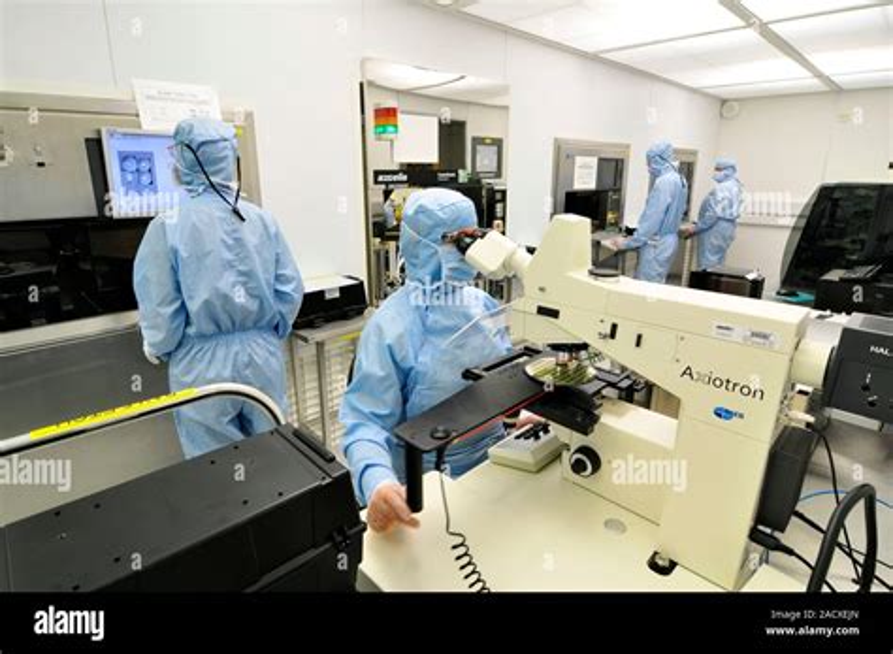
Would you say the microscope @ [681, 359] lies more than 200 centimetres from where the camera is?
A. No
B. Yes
A
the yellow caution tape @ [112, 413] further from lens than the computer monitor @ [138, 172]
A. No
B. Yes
A
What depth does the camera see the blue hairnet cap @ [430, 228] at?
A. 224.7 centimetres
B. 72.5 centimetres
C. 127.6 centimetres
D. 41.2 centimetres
C
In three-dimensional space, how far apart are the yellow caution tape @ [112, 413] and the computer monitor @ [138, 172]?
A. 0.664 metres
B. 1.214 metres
B
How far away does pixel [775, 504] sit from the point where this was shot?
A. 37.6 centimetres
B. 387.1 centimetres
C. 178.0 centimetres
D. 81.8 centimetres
D
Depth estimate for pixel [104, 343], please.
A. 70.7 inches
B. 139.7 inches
A
